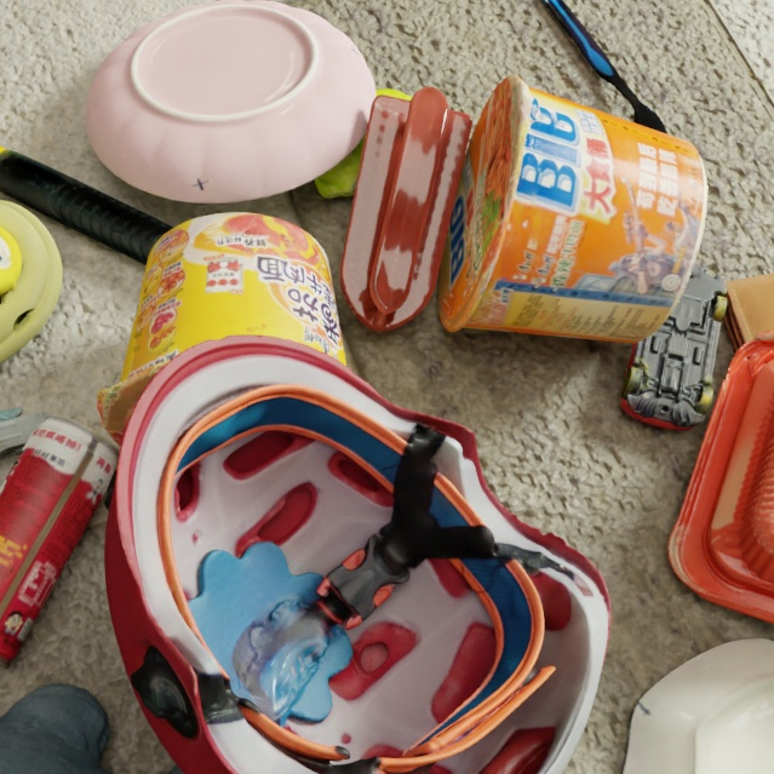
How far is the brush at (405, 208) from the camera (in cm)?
67.2
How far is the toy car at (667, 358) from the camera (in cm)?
66.5
